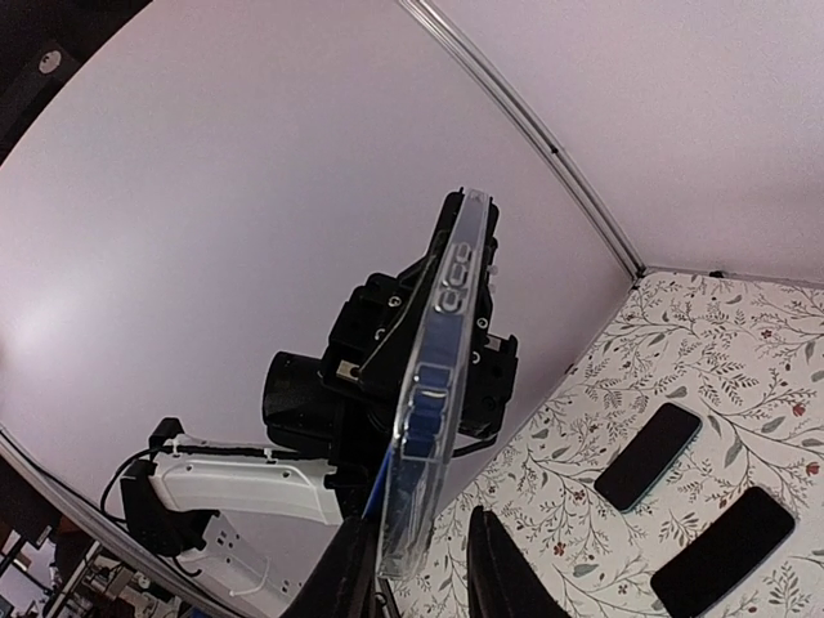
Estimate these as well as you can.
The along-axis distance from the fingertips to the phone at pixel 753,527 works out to 11.1 cm.
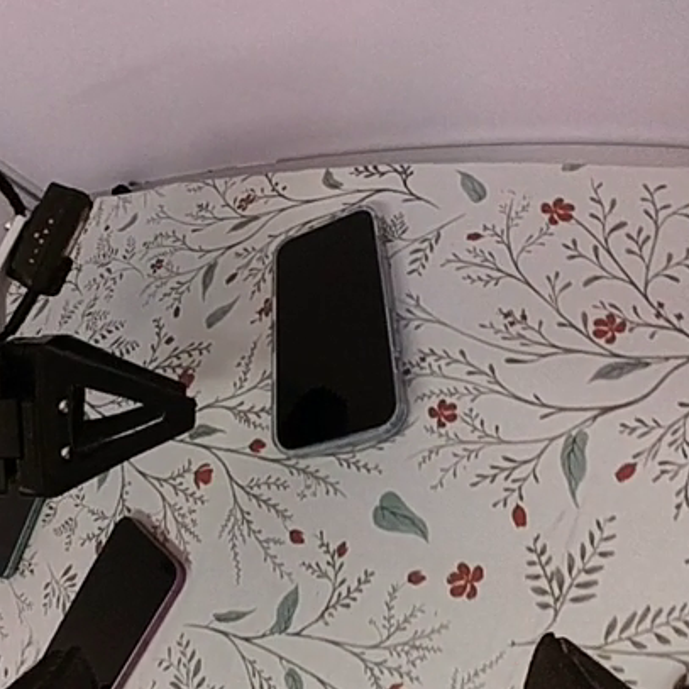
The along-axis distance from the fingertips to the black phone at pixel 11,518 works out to 28.2 cm.
